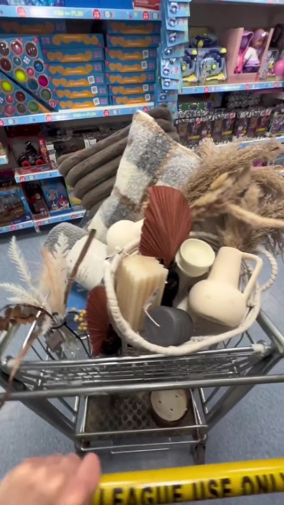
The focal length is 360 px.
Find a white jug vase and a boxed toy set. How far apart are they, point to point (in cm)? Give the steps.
White jug vase: at (224, 289), depth ≈ 78.5 cm
Boxed toy set: at (73, 55), depth ≈ 204.0 cm
Difference across the image ≈ 133.4 cm
Depth difference = 204.0 - 78.5 = 125.5 cm
Straight-line distance = √(difference across the image² + depth difference²) = √(133.4² + 125.5²) = 183.2 cm
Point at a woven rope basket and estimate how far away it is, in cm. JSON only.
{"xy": [194, 342], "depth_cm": 77.8}
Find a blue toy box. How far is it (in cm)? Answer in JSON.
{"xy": [72, 41], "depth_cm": 198.8}
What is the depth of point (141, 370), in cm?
90.8
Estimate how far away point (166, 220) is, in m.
0.807
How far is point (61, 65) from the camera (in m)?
2.060
